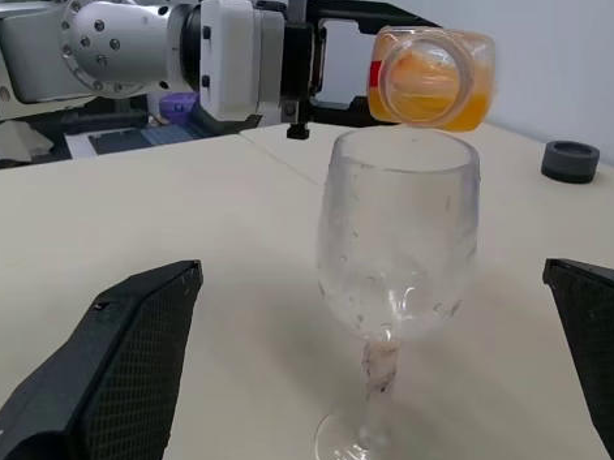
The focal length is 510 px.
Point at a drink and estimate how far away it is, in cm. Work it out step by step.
Position in the image: (432, 82)
Edges: (369, 69), (494, 86)
Apparent span = √((494 - 369)² + (86 - 69)²) = 126 px
Real span ≈ 5.6 cm
Depth = focal length · real span / apparent span = 510 · 5.6 / 126 = 22.7 cm
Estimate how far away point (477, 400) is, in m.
0.309
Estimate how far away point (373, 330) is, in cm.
21.1
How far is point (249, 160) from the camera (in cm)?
67.3
